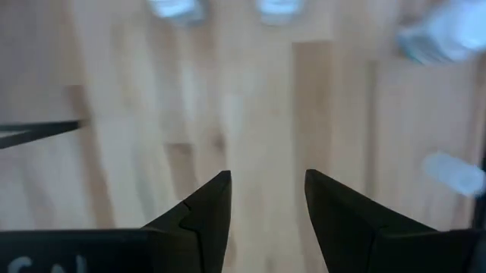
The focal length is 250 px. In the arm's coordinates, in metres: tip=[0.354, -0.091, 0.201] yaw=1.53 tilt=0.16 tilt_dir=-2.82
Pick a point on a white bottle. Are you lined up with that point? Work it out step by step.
White bottle: pixel (443, 40)
Spot straight below the gripper: (263, 122)
Gap right in the image ≈ 0.159 m
Gap up in the image ≈ 0.085 m
Image right, in the arm's axes = (cos(yaw), sin(yaw)) = (cos(1.53), sin(1.53)) = (0.041, 0.999)
Image up, in the arm's axes = (-sin(yaw), cos(yaw)) = (-0.999, 0.041)
Move = gap right × image right + gap up × image up = 0.159 × (0.041, 0.999) + 0.085 × (-0.999, 0.041) = (-0.078, 0.162) m
New position = tip + move = (0.354, -0.091) + (-0.078, 0.162) = (0.276, 0.071) m
Distance to move = √((-0.078)² + 0.162²) = 0.180 m
Lined up (within 0.02 m)? 0.180 ≥ 0.02, so no
